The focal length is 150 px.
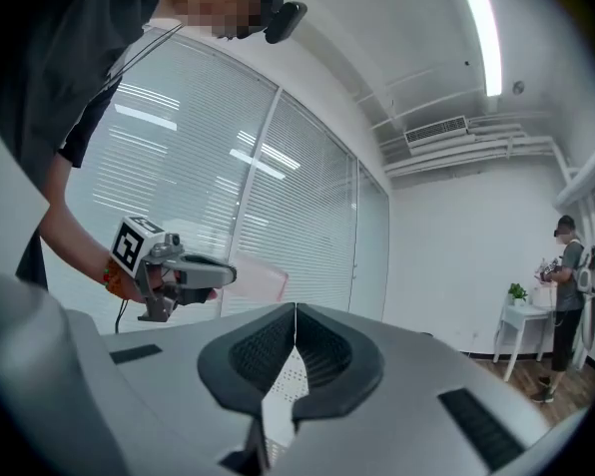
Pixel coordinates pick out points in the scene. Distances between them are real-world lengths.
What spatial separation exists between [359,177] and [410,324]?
7.093 feet

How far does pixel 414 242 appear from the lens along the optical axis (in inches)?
75.13

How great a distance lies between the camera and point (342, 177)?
4.228ft

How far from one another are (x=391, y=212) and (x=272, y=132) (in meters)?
2.166

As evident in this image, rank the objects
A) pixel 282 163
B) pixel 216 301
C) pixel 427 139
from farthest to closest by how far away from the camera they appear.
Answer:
pixel 427 139, pixel 282 163, pixel 216 301

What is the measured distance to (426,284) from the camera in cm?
168.5

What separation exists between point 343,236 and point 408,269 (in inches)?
58.69

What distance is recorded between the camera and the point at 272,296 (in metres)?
0.246

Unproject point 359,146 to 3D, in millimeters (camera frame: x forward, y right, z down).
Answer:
(1553, 750, -1101)

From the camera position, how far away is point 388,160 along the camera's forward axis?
2.178 meters

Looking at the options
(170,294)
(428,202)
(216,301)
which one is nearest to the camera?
(170,294)

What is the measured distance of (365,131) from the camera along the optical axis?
5.728ft

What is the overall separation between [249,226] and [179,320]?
1.738 feet

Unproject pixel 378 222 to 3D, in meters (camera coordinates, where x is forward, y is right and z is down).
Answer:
(1.795, 1.051, -0.201)

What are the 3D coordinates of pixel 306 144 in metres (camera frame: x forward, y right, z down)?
(1.005, 0.069, -0.698)

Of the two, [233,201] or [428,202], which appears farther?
[428,202]

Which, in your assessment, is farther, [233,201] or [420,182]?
[420,182]

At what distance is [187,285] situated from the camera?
19.2cm

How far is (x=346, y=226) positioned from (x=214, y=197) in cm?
105.2

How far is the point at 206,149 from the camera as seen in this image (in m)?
0.575

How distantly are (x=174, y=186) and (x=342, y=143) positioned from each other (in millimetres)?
1460

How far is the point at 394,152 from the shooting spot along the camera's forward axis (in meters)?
2.087

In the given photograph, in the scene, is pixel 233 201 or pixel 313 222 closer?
pixel 233 201
